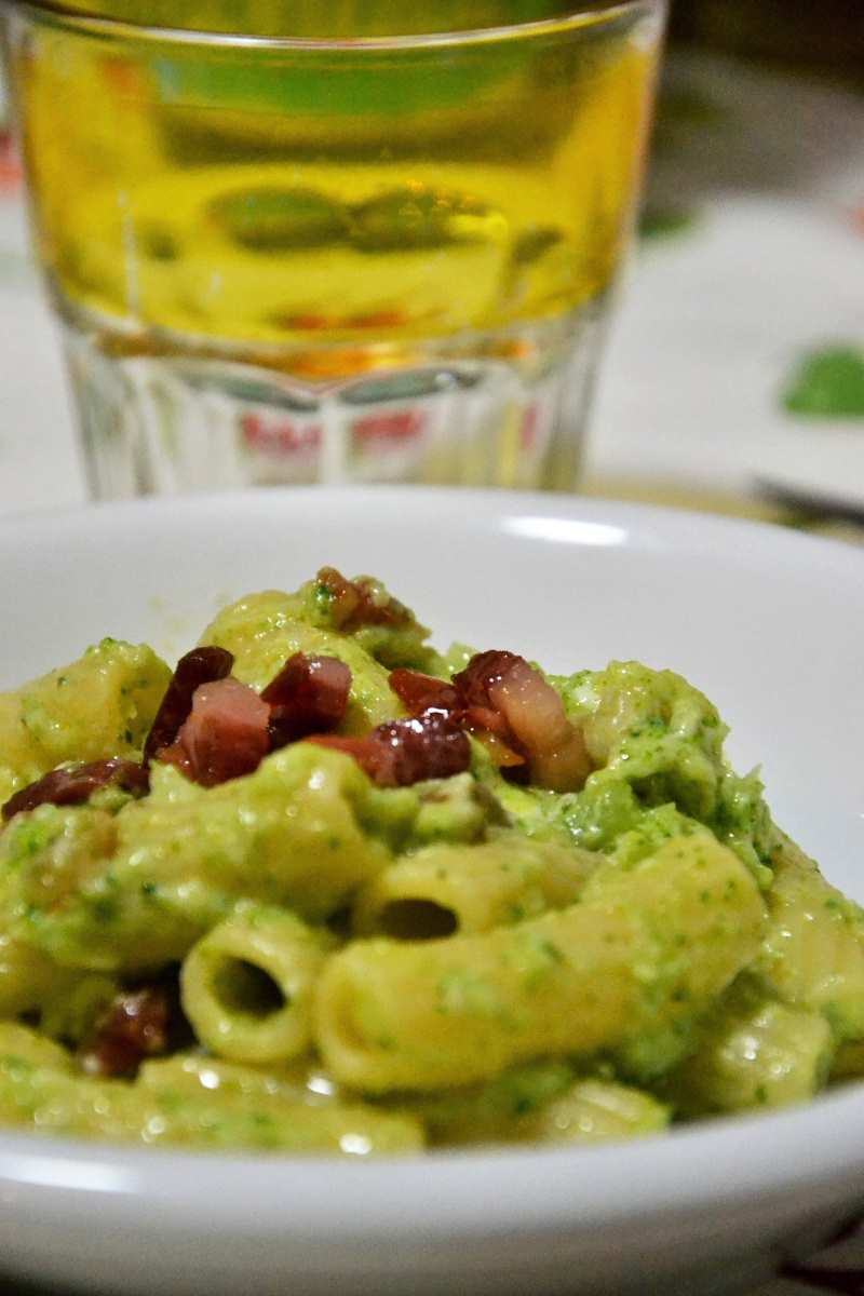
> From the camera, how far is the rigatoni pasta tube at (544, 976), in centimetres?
21.8 centimetres
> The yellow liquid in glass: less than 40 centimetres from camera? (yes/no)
yes
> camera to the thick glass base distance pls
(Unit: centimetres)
34.1 centimetres
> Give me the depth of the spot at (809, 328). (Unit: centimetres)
45.0 centimetres
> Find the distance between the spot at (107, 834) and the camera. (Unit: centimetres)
23.1 centimetres
